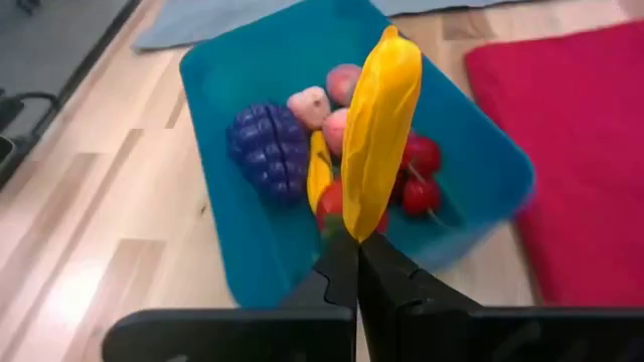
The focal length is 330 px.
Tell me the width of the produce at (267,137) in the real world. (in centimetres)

4.8 cm

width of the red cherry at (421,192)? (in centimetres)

2.1 cm

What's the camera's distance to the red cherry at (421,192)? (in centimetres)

18.2 cm

